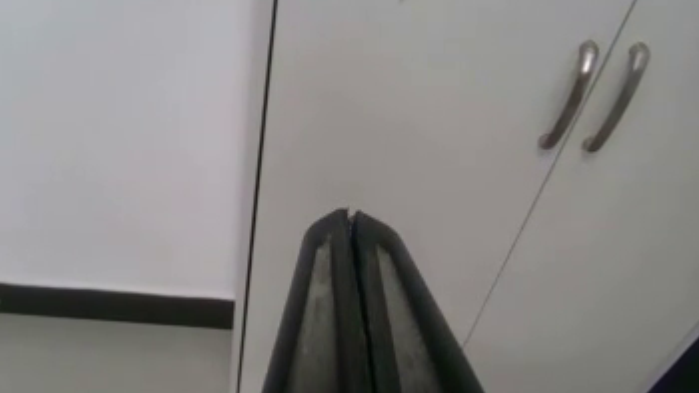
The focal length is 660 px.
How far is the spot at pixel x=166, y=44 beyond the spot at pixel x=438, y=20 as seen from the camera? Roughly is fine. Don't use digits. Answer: thirty centimetres
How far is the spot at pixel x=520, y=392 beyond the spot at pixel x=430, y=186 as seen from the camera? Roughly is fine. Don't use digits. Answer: twenty-three centimetres
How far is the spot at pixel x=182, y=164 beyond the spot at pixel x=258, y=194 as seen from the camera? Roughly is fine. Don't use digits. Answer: thirty-three centimetres
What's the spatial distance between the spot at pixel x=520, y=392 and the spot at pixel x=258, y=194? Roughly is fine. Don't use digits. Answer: forty-four centimetres
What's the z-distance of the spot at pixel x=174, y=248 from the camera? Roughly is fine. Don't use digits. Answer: ninety-five centimetres
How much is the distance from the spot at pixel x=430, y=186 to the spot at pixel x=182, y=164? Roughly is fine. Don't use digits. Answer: forty-two centimetres
